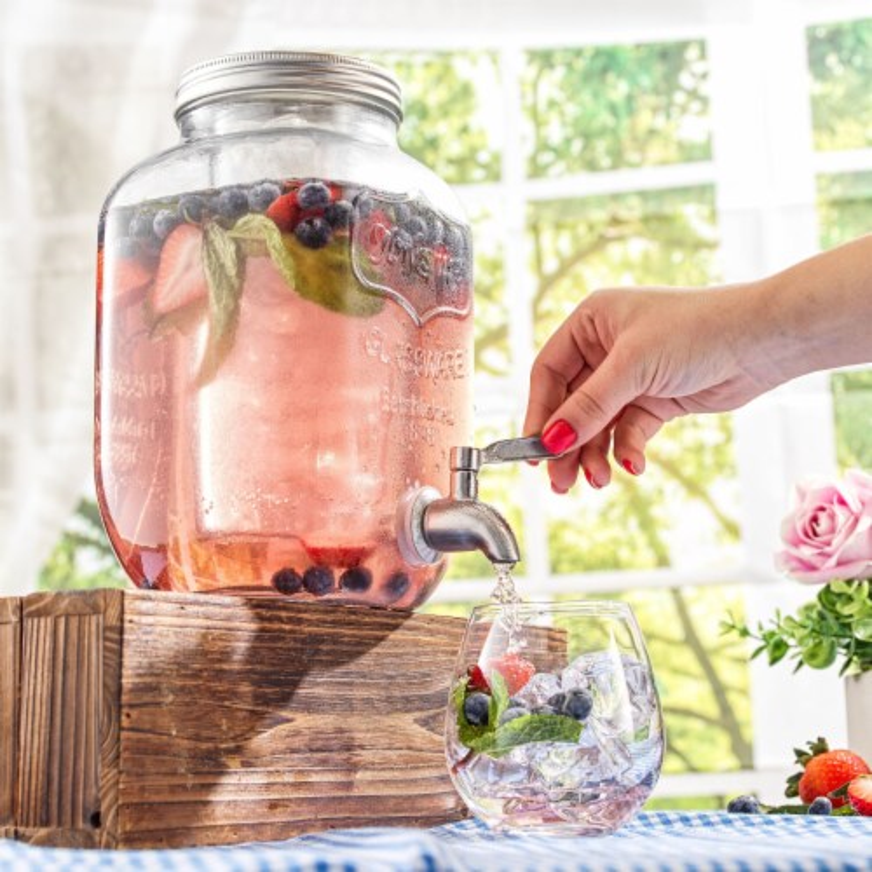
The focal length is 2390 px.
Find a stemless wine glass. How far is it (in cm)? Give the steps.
Location: (553, 717)
Endpoints: (546, 604), (564, 834)
Apparent size = sqrt((564 - 546)**2 + (834 - 604)**2) = 231 px
Real size ~ 10.4 cm
Distance from the camera = focal length * real size / apparent size = 2390 * 10.4 / 231 = 107.6 cm
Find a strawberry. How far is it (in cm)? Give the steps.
Location: (180, 271)
Endpoints: (170, 311), (190, 225)
Apparent size = sqrt((190 - 170)**2 + (311 - 225)**2) = 88 px
Real size ~ 4.3 cm
Distance from the camera = focal length * real size / apparent size = 2390 * 4.3 / 88 = 116.8 cm
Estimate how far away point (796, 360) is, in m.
1.320
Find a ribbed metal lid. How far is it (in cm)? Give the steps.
Location: (292, 81)
Endpoints: (182, 77), (398, 84)
Apparent size = sqrt((398 - 182)**2 + (84 - 77)**2) = 216 px
Real size ~ 11.0 cm
Distance from the camera = focal length * real size / apparent size = 2390 * 11.0 / 216 = 121.7 cm
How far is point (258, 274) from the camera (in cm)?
115.1
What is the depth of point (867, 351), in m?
1.292
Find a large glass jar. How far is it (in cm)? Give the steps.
Location: (278, 335)
Endpoints: (262, 592), (299, 53)
Apparent size = sqrt((299 - 262)**2 + (592 - 53)**2) = 540 px
Real size ~ 26.4 cm
Distance from the camera = focal length * real size / apparent size = 2390 * 26.4 / 540 = 116.8 cm
